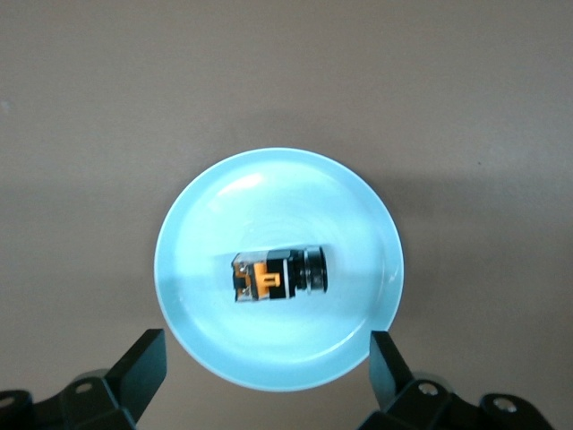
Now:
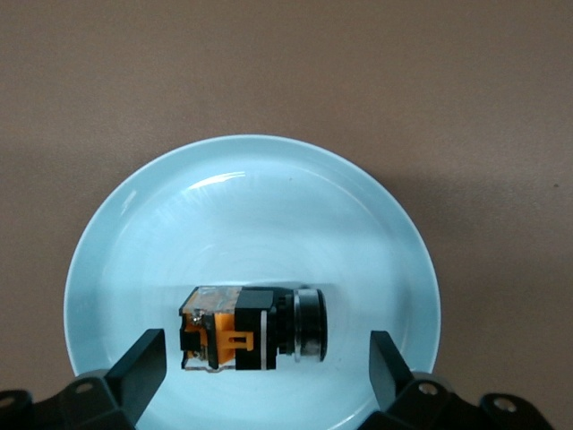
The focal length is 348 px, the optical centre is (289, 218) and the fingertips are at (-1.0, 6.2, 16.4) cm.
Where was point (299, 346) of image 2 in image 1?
[309, 283]
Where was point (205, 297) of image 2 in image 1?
[246, 256]
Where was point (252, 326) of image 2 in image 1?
[278, 269]
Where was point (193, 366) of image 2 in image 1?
[243, 299]
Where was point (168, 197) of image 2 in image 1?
[215, 194]
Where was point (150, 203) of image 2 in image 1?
[203, 199]
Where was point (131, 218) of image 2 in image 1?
[191, 210]
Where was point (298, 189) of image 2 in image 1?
[302, 181]
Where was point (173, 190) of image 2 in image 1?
[217, 189]
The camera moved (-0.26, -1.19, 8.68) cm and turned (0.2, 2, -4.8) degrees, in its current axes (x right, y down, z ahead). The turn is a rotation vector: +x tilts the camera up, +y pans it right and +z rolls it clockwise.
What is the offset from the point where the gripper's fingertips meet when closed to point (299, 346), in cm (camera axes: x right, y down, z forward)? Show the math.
In image 1: (309, 283)
Lens distortion: small
Without the rotation = (309, 283) rotated by (-0.2, -2, 4.8) degrees = (291, 285)
Shift in y = 285 - 346 = -61 px
Pixels from centre = 285 - 218 = 67 px
Depth = (focal length * move down - pixels from centre * move ahead) / shift = (348 * (-1.19) - 67 * 8.68) / (-61) = (-414.12 - 581.56) / (-61) = -995.68 / (-61) = 16.3 cm
Right of the camera = (x - centre x) * depth / focal length = (299 - 289) * 16.3 / 348 = 0.5 cm
Down from the camera = (y - centre y) * depth / focal length = (346 - 218) * 16.3 / 348 = 6.0 cm
From the fingertips = (right, down, depth) - fingertips = (0.5, 6.0, 16.3) - (-1.0, 6.2, 16.4) = (1.5, -0.2, -0.1) cm
Between the fingers? yes
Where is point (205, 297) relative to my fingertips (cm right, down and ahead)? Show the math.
In image 1: (246, 256)
Lens distortion: small
Without the rotation = (246, 256) rotated by (-0.2, -2, 4.8) degrees = (231, 253)
Shift in y = 253 - 297 = -44 px
Pixels from centre = 253 - 218 = 35 px
Depth = (focal length * move down - pixels from centre * move ahead) / shift = (348 * (-1.19) - 35 * 8.68) / (-44) = (-414.12 - 303.8) / (-44) = -717.92 / (-44) = 16.3 cm
Right of the camera = (x - centre x) * depth / focal length = (205 - 289) * 16.3 / 348 = -3.9 cm
Down from the camera = (y - centre y) * depth / focal length = (297 - 218) * 16.3 / 348 = 3.7 cm
From the fingertips = (right, down, depth) - fingertips = (-3.9, 3.7, 16.3) - (-1.0, 6.2, 16.4) = (-2.9, -2.5, -0.1) cm
Between the fingers? no
